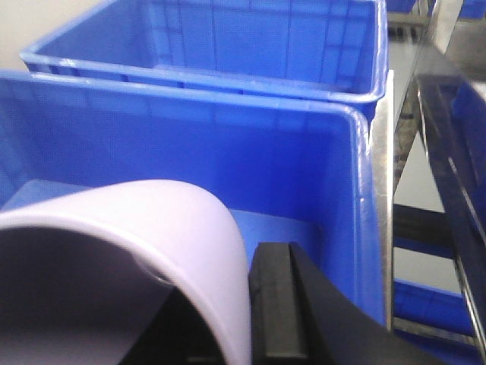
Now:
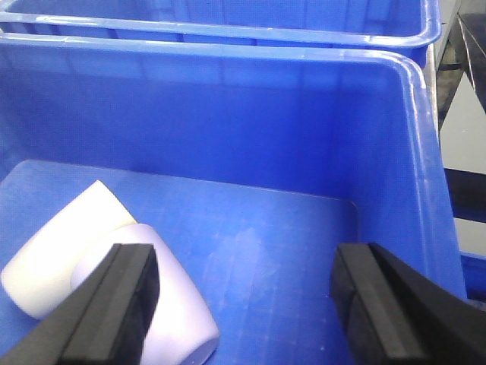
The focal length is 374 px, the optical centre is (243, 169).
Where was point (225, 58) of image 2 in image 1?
[216, 103]
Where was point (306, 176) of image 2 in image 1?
[280, 202]
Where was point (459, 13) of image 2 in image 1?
[414, 74]
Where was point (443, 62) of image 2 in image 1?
[402, 113]
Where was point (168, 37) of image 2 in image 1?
[171, 84]
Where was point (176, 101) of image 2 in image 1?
[174, 135]
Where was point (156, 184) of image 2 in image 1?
hidden
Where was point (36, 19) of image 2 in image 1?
[60, 62]
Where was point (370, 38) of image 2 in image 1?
[331, 94]
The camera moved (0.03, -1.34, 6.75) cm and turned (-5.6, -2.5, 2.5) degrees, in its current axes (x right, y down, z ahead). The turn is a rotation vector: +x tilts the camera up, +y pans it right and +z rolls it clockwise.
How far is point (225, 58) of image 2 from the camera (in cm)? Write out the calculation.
In image 1: (216, 103)
Lens distortion: small
With the camera's turn undone = (216, 103) rotated by (5.6, 2.5, -2.5) degrees = (228, 66)
Disparity in y = 66 - 58 = 8 px, too small to triangulate
Depth ~ 29.3 cm
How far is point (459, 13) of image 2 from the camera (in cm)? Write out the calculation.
In image 1: (414, 74)
Lens distortion: small
With the camera's turn undone = (414, 74) rotated by (5.6, 2.5, -2.5) degrees = (435, 23)
Disparity in x = 435 - 459 = -24 px
Pixels from centre = 435 - 243 = 192 px
Depth = (focal length * move right - pixels from centre * move ahead) / disparity = (374 * 0.03 - 192 * 6.75) / (-24) = (11.22 - 1296) / (-24) = -1284.78 / (-24) = 53.5 cm
